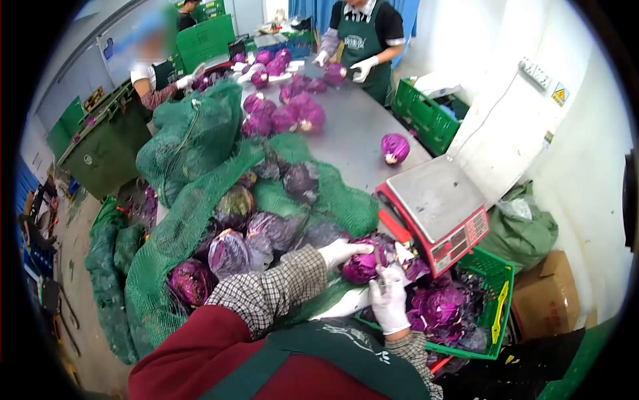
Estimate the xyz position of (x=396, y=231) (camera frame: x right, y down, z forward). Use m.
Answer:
(0.203, 0.085, 0.567)

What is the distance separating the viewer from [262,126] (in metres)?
0.71

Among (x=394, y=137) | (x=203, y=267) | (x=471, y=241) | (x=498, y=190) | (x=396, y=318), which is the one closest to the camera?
(x=396, y=318)

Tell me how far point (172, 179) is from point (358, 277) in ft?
2.10

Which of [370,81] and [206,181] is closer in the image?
[206,181]

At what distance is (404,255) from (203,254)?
0.53m

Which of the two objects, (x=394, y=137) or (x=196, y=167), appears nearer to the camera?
(x=196, y=167)

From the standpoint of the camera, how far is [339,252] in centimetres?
40.9

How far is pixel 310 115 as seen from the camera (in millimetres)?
738

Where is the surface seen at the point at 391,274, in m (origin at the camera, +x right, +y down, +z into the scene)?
(0.131, 0.149, 0.383)

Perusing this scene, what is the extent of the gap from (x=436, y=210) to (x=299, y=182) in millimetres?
385

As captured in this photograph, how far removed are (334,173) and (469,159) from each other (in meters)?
0.96

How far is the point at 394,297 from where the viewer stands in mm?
351

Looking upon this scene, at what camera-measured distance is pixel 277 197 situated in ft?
1.96

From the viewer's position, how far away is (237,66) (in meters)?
1.19

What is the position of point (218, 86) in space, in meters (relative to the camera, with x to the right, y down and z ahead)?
(-0.561, -0.594, 0.821)

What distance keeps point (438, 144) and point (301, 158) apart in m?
1.04

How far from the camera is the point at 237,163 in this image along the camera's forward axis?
1.605 feet

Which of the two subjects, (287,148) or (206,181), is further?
(287,148)

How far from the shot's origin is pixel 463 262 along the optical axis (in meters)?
0.74

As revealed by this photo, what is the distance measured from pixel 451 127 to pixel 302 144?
39.26 inches

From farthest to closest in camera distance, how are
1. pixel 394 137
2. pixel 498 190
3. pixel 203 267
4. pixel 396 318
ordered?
pixel 498 190
pixel 394 137
pixel 203 267
pixel 396 318

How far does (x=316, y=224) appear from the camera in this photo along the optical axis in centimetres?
56.6
